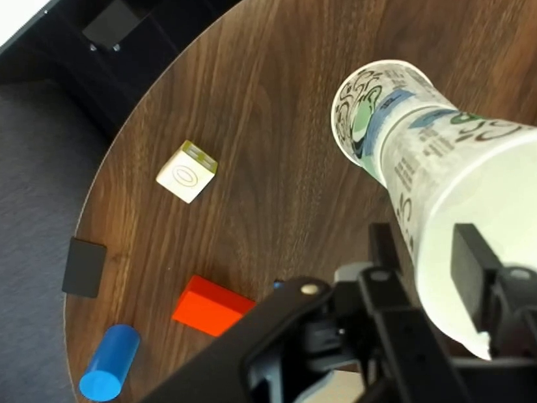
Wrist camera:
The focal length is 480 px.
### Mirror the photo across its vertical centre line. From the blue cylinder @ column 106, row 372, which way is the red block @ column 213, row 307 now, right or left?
left

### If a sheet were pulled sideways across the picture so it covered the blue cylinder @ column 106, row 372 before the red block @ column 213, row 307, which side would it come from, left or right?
left

